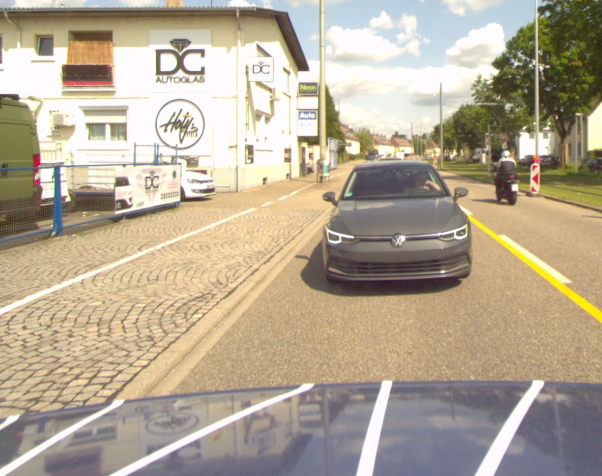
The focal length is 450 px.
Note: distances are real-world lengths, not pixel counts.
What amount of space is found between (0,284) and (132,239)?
9.67 ft

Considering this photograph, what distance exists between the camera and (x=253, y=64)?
17.8m

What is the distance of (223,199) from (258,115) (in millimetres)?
5094

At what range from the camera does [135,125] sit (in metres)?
19.1

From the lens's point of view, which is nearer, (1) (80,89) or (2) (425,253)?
(2) (425,253)

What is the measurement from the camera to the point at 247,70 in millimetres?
18032

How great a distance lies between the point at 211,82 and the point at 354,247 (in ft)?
49.8

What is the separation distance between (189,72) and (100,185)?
669 centimetres

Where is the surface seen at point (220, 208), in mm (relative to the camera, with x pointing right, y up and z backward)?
(-2315, 984, -14473)

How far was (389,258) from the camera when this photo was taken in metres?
4.66

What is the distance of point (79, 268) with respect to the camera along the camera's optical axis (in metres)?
7.35

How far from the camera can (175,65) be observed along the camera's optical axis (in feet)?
59.8

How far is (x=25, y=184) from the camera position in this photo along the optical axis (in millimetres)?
8260

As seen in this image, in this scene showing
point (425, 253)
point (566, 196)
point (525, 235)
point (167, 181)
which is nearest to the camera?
point (425, 253)

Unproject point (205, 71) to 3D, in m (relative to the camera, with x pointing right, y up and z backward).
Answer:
(-3.68, 6.65, -17.99)

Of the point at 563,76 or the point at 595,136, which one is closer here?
the point at 563,76

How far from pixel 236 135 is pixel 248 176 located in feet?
5.58

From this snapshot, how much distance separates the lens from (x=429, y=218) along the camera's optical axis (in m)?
5.22

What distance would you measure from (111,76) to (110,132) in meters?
2.28

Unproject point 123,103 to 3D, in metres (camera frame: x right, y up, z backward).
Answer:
(-6.89, 5.49, -18.96)

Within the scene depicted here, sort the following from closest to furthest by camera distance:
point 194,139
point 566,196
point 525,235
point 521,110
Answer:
1. point 525,235
2. point 566,196
3. point 194,139
4. point 521,110

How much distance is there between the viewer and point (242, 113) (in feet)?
59.4

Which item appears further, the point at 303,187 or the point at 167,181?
the point at 303,187
